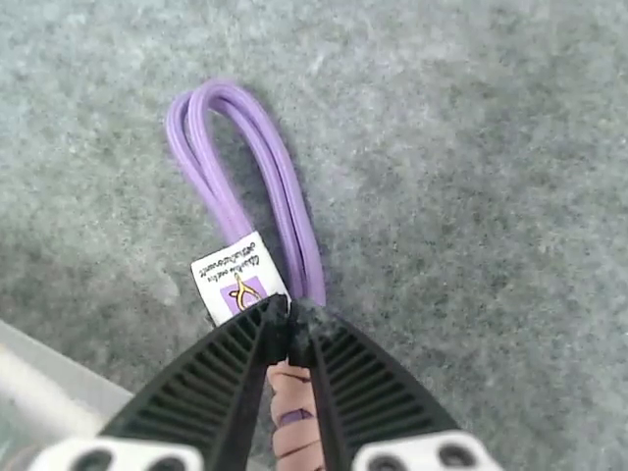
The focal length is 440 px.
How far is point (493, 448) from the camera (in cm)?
12.8
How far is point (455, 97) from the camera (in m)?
0.149
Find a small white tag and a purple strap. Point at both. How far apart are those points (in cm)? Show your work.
Small white tag: pixel (238, 275), depth ~ 13.6 cm
Purple strap: pixel (188, 125), depth ~ 13.3 cm
Offset across the image ~ 4.7 cm
Depth offset = 13.6 - 13.3 = 0.3 cm
Distance = sqrt(offset across the image**2 + depth offset**2) = sqrt(4.7**2 + 0.3**2) = 4.7 cm
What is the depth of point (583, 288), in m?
0.135
